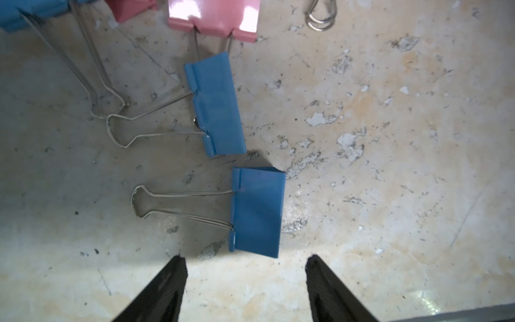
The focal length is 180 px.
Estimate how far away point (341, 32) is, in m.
0.126
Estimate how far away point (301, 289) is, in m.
0.144
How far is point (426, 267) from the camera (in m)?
0.161
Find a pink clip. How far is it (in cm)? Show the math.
Location: (214, 19)
Endpoints: (168, 19), (257, 21)
Span in pixels = sqrt((257 - 168)^2 + (21 - 19)^2) = 89 px
Actual span ≈ 5.0 cm
Distance = focal length * actual span / span in pixels = 180 * 5.0 / 89 = 10.1 cm
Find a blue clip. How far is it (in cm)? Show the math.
Location: (256, 212)
Endpoints: (130, 198), (281, 213)
Span in pixels = sqrt((281 - 130)^2 + (213 - 198)^2) = 152 px
Actual span ≈ 9.8 cm
Distance = focal length * actual span / span in pixels = 180 * 9.8 / 152 = 11.6 cm
